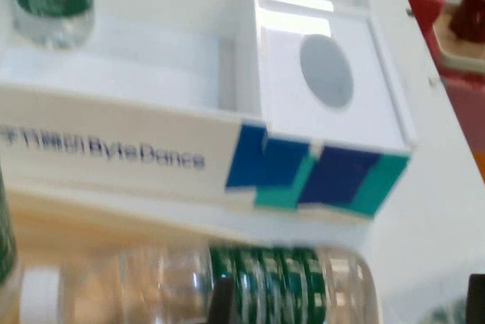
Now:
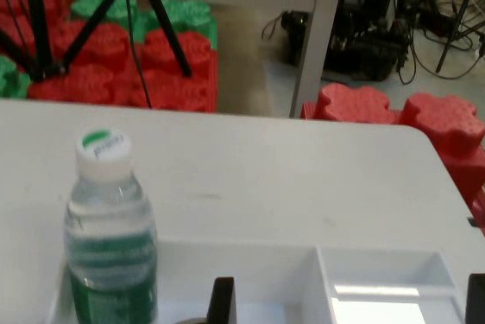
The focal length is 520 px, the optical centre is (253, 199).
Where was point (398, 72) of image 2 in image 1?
out of view
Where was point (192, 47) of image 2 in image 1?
out of view
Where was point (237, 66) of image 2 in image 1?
out of view
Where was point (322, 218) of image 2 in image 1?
out of view
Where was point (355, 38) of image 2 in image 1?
out of view
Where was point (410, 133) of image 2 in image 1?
out of view
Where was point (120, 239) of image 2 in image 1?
out of view
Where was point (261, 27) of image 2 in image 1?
out of view
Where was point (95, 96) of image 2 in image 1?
out of view
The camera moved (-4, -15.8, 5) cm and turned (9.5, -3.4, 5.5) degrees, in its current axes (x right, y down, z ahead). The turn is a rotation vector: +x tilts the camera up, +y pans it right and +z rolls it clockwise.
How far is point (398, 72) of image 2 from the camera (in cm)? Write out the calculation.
Match in image 1: out of view, so can't triangulate
Estimated depth: about 206.1 cm
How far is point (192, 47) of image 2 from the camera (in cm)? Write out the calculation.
Match in image 1: out of view, so can't triangulate
Estimated depth: about 95.2 cm
